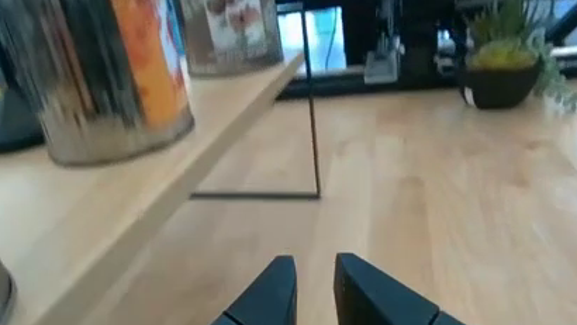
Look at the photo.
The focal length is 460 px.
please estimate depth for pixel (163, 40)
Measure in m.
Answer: 0.205 metres
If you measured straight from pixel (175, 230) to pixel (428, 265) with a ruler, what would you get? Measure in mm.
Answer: 230 millimetres
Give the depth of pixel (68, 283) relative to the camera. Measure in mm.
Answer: 128 millimetres
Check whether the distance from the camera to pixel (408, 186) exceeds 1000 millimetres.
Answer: nope
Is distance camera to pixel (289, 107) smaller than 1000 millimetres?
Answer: yep
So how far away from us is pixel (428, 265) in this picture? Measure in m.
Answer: 0.338 metres
